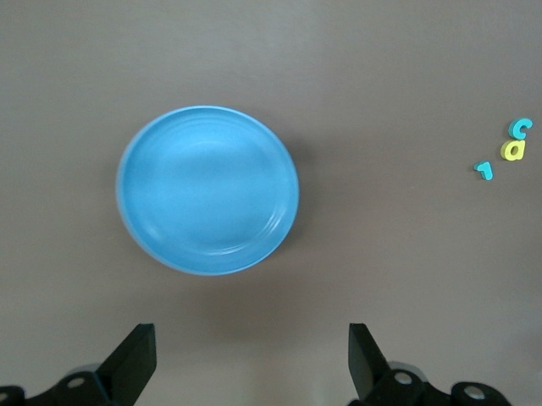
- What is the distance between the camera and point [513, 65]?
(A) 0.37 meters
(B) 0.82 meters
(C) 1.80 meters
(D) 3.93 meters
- A
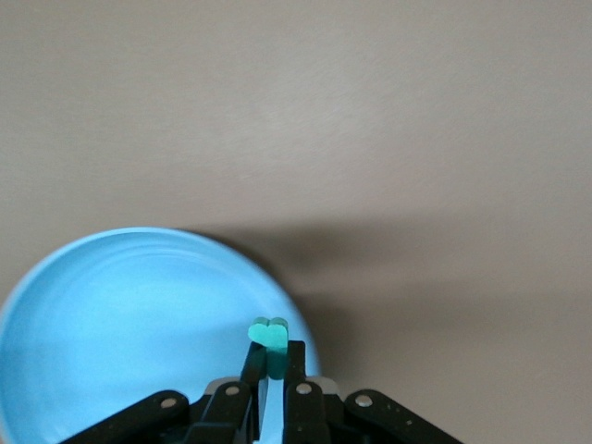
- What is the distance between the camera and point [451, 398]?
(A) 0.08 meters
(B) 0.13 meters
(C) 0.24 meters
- C
